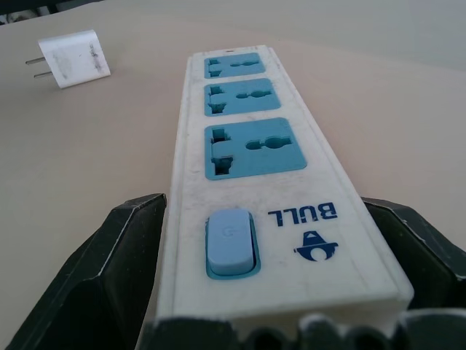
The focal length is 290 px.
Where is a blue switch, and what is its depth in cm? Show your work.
Location: (231, 241)
Endpoints: (231, 209), (233, 278)
Apparent size = sqrt((233 - 231)^2 + (278 - 209)^2) = 69 px
Physical size ≈ 1.7 cm
Distance from the camera = focal length * physical size / apparent size = 290 * 1.7 / 69 = 7.1 cm
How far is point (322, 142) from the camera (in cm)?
10.0
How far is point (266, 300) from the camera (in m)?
0.062
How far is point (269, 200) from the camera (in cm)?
8.1
